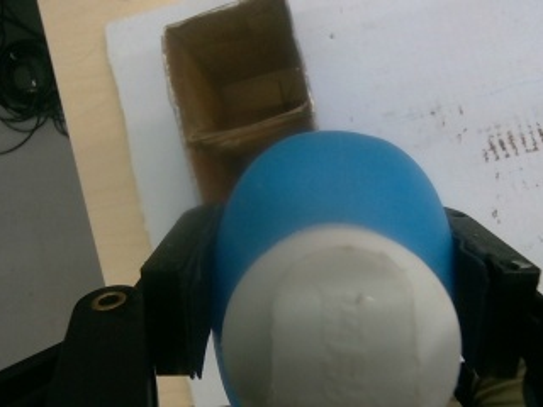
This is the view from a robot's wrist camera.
From this vantage point, how far off is the point at (360,94)? No need to be exact. Don't use digits. Answer: four hundred thirty-four millimetres
Please report the distance between the lens and the point at (526,31). No need to be exact. Don't use digits. Answer: four hundred seven millimetres
closer one? the white cap at (341,328) / the point at (211,182) Answer: the white cap at (341,328)
Let me know the depth of the point at (162,111). No need to be exact. Don't use digits. Answer: four hundred seventy-four millimetres
